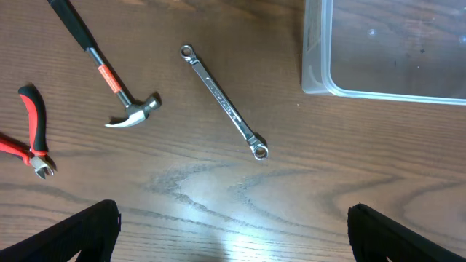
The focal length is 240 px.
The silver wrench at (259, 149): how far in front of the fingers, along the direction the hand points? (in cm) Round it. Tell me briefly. Around 18 cm forward.
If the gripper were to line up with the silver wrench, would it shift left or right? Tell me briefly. Right, judging by the image.
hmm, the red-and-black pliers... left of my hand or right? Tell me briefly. Left, no doubt.
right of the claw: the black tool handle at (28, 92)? No.
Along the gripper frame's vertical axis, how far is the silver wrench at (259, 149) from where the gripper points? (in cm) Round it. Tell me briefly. Shift 8 cm down.
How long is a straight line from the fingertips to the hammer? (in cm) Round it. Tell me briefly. The gap is 22 cm.
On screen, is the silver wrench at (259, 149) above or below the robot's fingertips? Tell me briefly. In the shot, the silver wrench at (259, 149) is above the robot's fingertips.
